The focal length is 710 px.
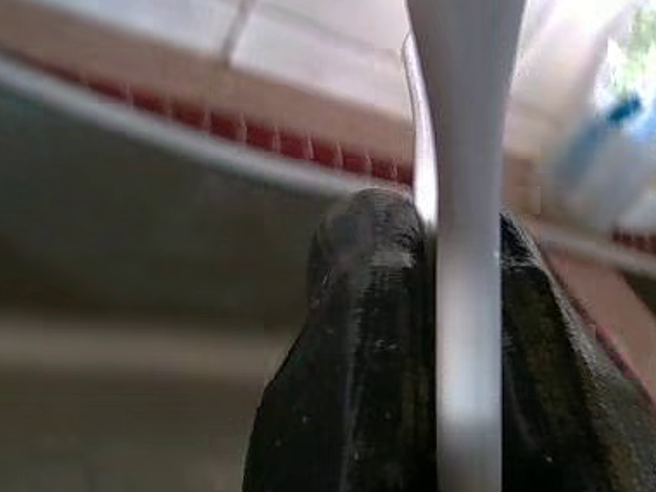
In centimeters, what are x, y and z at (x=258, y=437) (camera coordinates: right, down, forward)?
(-0.6, 1.7, 6.4)

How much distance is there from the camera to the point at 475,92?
70 mm

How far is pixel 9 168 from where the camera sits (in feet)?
1.030

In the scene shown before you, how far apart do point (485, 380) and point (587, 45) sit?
47.0 cm

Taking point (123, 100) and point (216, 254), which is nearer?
point (123, 100)

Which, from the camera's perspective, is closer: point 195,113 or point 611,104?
point 195,113

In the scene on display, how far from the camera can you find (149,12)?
1.220 feet

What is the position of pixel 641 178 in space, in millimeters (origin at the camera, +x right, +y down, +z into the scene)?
(197, -42, 421)

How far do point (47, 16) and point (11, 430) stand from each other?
20.3 centimetres

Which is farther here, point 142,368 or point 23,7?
point 142,368

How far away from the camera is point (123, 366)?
1.311ft

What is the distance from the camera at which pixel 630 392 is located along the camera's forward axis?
62 mm

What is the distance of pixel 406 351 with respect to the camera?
2.45 inches

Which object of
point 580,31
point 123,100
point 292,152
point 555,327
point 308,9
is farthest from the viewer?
point 580,31

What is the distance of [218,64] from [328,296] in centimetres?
34.7

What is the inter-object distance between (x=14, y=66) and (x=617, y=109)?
323 millimetres

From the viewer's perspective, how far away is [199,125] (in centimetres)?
33.8

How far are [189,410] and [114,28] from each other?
0.214 m

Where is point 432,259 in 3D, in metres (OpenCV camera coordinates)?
(0.011, 0.001, 0.070)

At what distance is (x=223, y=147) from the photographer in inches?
13.22

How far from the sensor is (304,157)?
0.363m

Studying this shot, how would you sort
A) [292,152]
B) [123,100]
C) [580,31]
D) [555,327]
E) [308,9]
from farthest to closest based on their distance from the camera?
1. [580,31]
2. [308,9]
3. [292,152]
4. [123,100]
5. [555,327]

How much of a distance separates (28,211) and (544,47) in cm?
33.9
